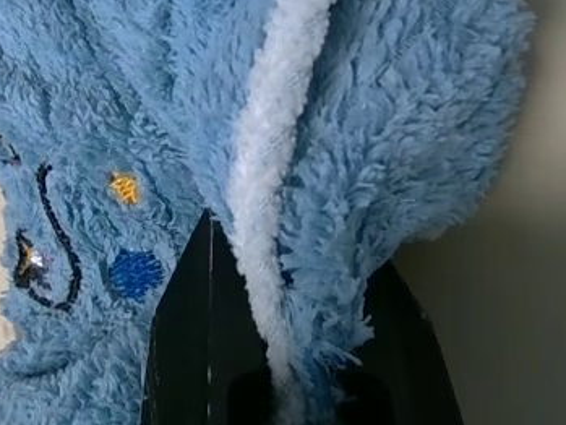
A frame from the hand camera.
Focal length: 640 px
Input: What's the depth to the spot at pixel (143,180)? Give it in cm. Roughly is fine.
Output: 12
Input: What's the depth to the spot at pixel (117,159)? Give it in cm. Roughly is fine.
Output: 12
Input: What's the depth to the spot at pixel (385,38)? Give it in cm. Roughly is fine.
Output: 9
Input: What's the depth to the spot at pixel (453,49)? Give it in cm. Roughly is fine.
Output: 9
